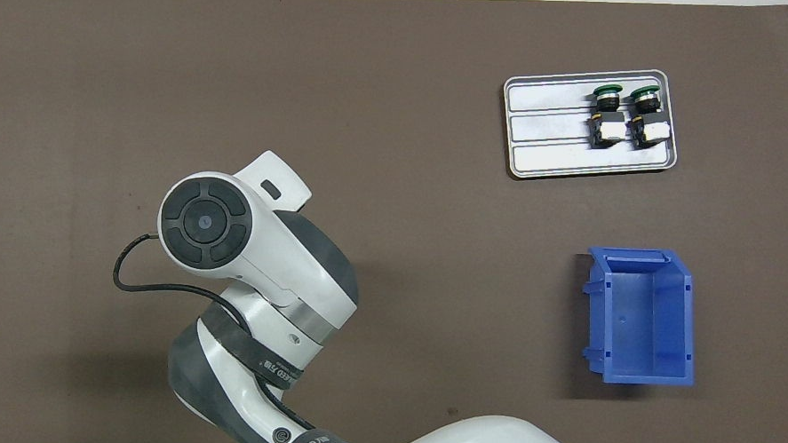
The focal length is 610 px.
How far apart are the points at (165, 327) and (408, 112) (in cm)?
45.9
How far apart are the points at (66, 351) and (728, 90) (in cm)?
101.2
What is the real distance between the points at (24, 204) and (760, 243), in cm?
103.3
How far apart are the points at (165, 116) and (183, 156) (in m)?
0.07
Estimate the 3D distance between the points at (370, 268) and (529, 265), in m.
0.22
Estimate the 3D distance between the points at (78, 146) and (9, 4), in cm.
23.8
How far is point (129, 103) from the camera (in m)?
0.88
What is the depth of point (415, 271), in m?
0.85
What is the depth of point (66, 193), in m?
0.85
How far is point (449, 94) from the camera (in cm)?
87.8
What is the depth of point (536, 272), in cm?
85.1
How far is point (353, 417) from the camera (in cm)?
83.8
